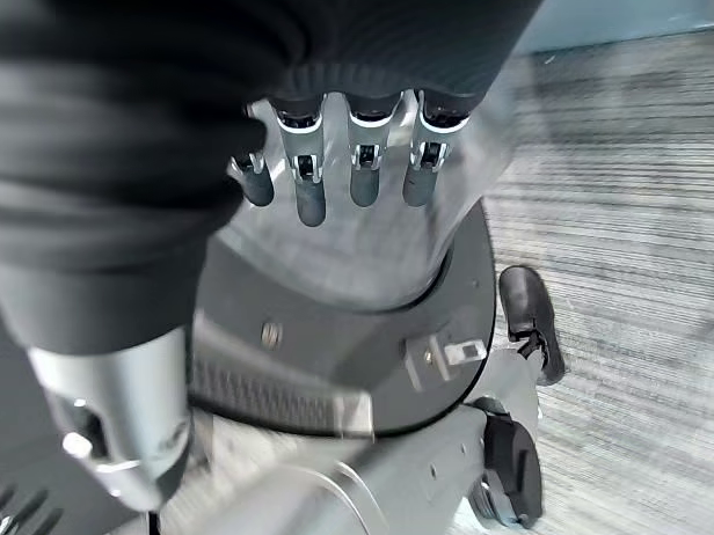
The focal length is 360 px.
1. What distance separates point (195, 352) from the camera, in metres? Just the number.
0.151
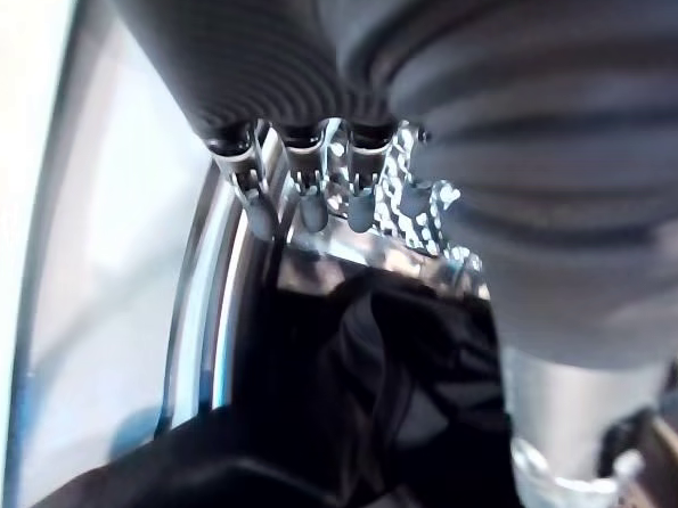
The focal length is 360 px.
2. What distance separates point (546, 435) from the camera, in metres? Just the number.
0.071
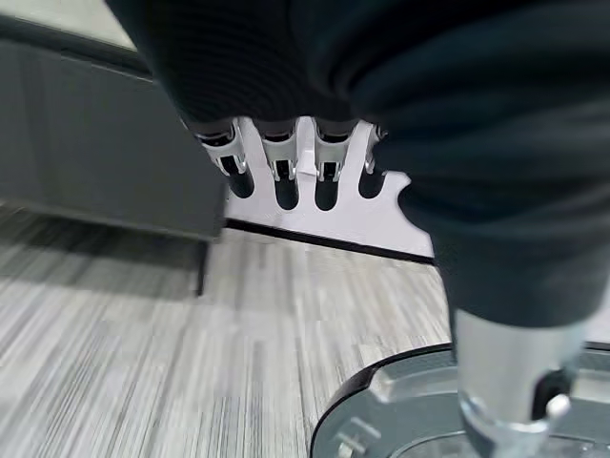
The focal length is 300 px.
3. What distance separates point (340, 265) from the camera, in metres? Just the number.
1.143
